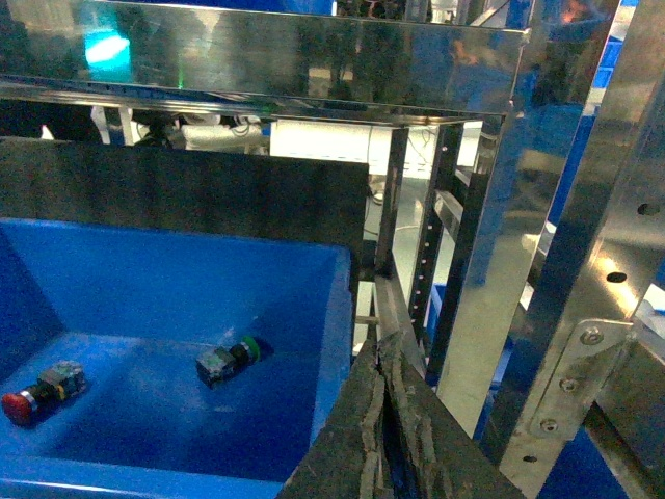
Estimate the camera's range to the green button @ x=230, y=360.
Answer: 51.8 cm.
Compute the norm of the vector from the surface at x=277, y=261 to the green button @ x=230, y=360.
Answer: Close to 13.5 cm.
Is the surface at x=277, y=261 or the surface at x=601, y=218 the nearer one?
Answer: It looks like the surface at x=601, y=218 is nearer.
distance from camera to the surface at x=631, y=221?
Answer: The depth is 26.9 cm.
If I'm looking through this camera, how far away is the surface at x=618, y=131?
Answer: That's 25.4 cm.
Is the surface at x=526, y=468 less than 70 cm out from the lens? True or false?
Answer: true
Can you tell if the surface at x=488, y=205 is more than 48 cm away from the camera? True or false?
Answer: false
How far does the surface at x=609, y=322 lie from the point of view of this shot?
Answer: I'd estimate 29.9 cm.
